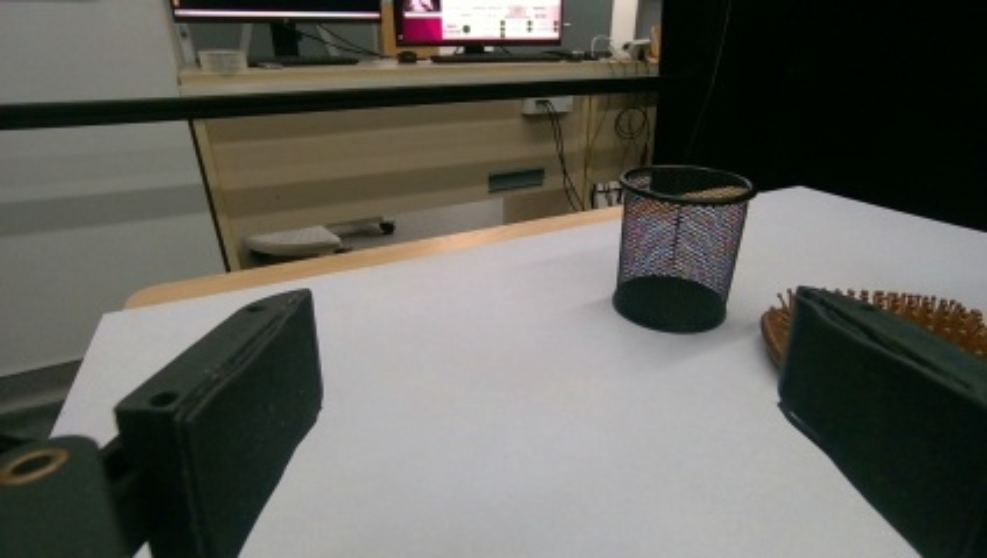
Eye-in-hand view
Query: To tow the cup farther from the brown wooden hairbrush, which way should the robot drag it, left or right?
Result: Left.
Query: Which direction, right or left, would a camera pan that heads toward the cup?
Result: Right.
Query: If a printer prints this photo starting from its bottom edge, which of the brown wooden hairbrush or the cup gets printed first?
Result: The brown wooden hairbrush.
